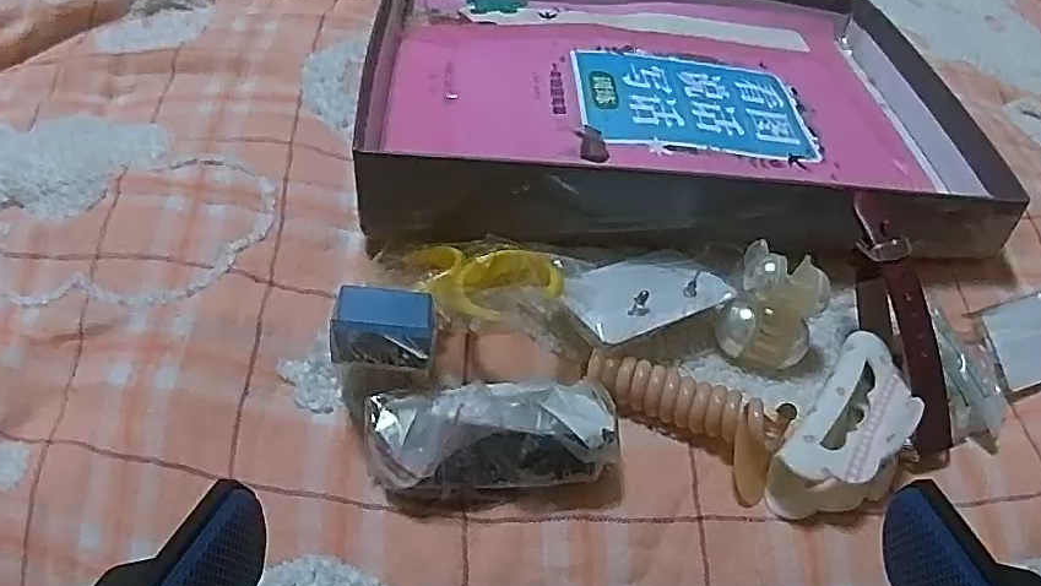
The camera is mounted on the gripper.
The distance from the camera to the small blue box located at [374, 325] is 219 mm.
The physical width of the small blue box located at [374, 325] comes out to 32 mm.
